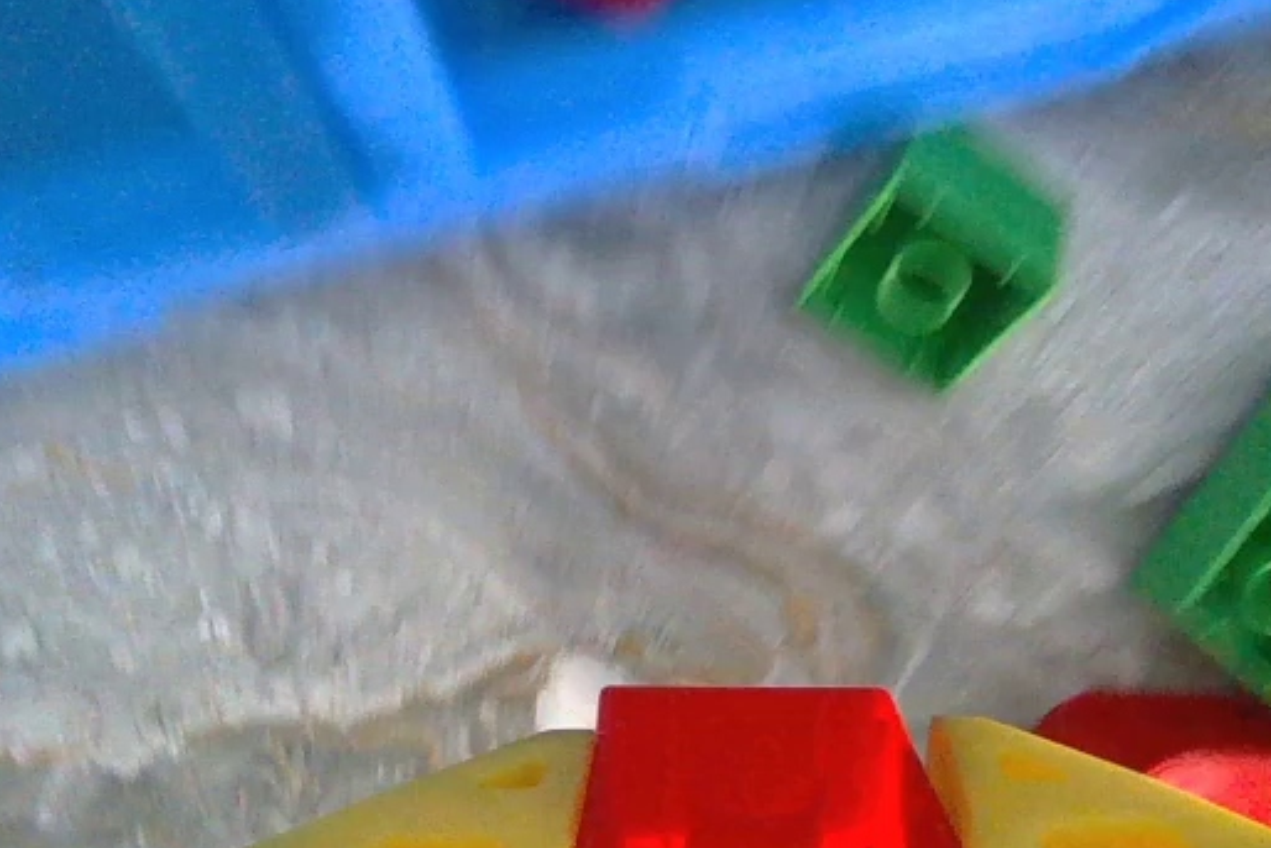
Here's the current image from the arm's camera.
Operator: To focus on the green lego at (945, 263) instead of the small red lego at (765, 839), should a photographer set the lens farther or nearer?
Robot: farther
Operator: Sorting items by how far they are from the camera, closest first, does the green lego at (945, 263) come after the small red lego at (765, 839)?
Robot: yes
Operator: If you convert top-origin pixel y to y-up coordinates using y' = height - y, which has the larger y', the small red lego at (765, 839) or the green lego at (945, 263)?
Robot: the green lego
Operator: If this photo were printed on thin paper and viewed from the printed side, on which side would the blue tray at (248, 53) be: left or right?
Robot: left
